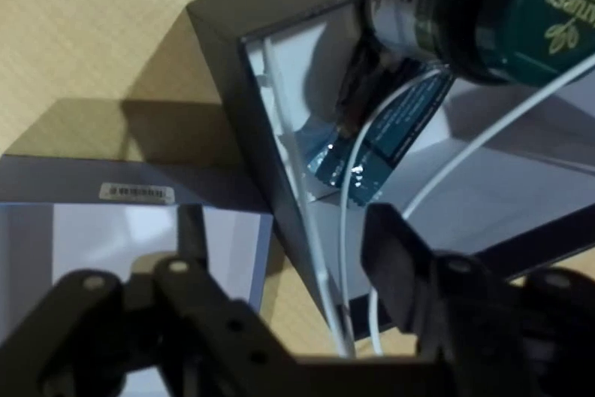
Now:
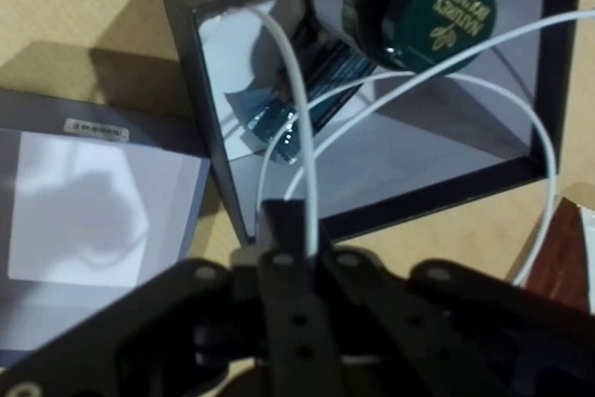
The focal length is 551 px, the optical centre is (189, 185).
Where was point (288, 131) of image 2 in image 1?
[357, 172]
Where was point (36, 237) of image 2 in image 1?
hidden
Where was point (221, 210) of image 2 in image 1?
[287, 268]
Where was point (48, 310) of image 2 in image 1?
out of view
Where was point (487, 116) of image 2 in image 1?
out of view
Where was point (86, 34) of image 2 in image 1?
[116, 86]
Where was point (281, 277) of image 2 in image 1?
on the gripper
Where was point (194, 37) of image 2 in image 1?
[246, 71]
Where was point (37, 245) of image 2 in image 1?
hidden
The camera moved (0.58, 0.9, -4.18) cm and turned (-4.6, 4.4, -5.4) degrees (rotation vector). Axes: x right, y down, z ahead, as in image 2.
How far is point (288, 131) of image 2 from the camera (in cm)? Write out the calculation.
In image 1: (357, 172)
Lens distortion: small
Without the rotation = (357, 172) rotated by (4.6, -4.4, 5.4) degrees = (315, 142)
Disparity in x = 315 - 288 = 27 px
Pixels from centre = 315 - 189 = 126 px
Depth = (focal length · move right - pixels from centre · move ahead) / disparity = (551 · 0.58 - 126 · (-4.18)) / 27 = (319.58 - (-526.68)) / 27 = 846.26 / 27 = 31.3 cm
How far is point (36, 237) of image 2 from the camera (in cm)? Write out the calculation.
In image 1: hidden, so can't triangulate
Estimated depth ≈ 35.3 cm
